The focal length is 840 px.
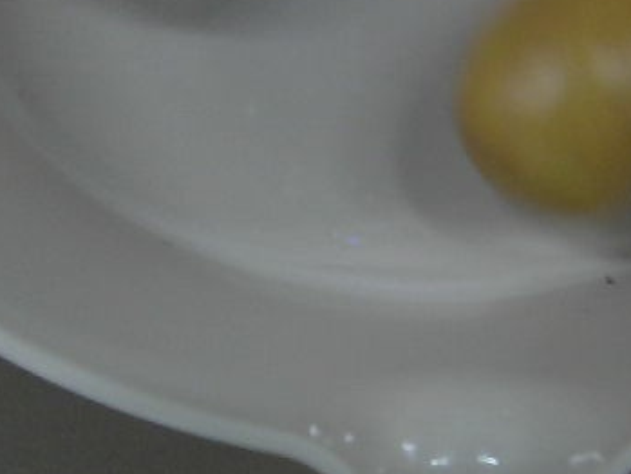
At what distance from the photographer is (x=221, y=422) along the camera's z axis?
0.402ft

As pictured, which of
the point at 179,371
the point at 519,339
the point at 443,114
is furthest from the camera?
the point at 443,114

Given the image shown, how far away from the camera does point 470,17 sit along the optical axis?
0.176m

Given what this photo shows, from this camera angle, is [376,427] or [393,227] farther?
[393,227]

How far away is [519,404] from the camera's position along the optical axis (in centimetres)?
13.5

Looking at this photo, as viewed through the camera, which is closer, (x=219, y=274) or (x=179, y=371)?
(x=179, y=371)

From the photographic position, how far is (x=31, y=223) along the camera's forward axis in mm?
151

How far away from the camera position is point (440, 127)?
0.177 m

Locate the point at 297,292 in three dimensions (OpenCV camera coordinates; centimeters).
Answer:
(-0.4, 1.1, 17.1)

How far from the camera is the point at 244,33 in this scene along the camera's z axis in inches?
6.99

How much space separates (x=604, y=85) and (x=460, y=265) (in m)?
0.048

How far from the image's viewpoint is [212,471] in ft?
0.620

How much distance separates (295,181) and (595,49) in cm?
6.6

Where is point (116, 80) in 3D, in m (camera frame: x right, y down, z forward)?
(-0.040, -0.032, 0.179)

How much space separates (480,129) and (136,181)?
7.1 centimetres

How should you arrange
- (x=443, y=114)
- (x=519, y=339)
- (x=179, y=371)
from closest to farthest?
(x=179, y=371), (x=519, y=339), (x=443, y=114)

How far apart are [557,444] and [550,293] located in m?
0.049

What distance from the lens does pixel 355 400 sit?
0.449 feet

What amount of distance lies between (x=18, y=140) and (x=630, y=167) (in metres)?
0.116

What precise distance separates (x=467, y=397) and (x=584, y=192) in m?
0.044

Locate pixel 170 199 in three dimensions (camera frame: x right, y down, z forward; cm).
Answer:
(-2.9, -0.8, 17.7)

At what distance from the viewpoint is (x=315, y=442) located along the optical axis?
0.124m
